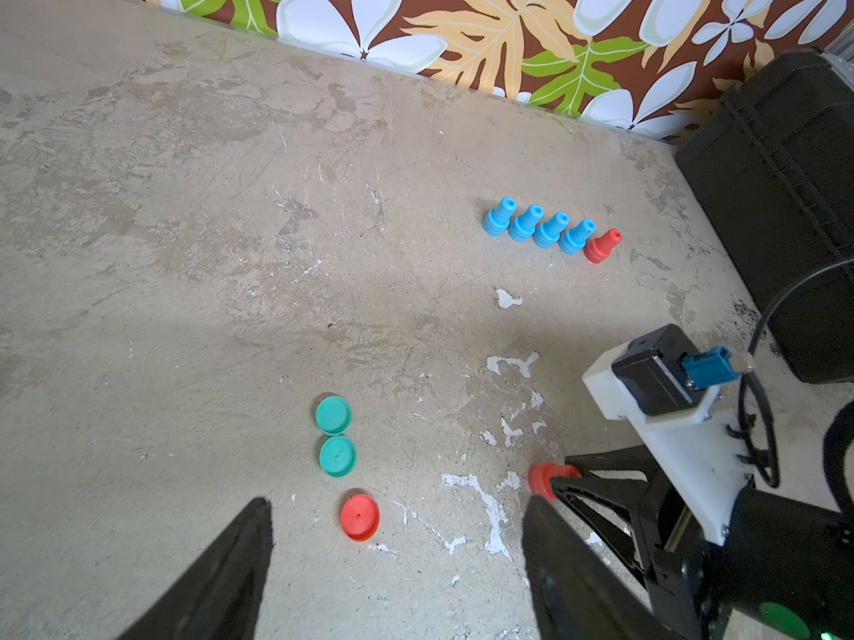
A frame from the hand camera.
To help someone find the loose red cap located at (359, 516), should I tell them to look left of the stamp in the image? Format: JSON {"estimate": "yes"}
If the stamp were moved halfway toward the loose red cap located at (359, 516), would it then be right of the loose red cap located at (359, 516) in the camera's view? Format: JSON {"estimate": "yes"}
